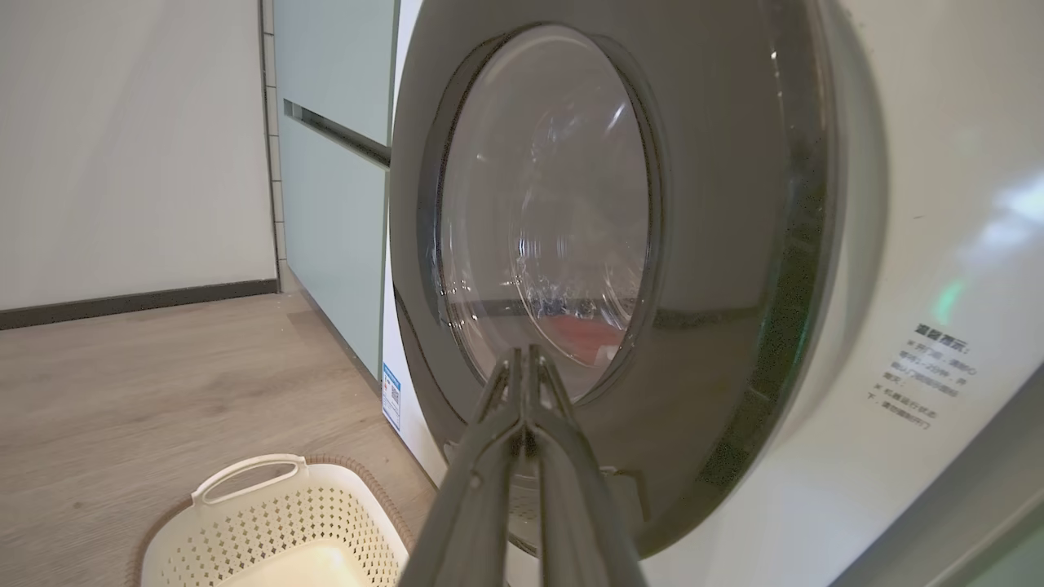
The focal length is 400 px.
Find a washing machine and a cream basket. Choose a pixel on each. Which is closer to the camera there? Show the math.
Washing machine: pixel (846, 337), depth ≈ 22.4 cm
Cream basket: pixel (303, 531), depth ≈ 52.2 cm
Comparison: 22.4 < 52.2
Answer: washing machine
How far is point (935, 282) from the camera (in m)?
0.185
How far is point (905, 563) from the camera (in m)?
0.214
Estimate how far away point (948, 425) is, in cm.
18.9
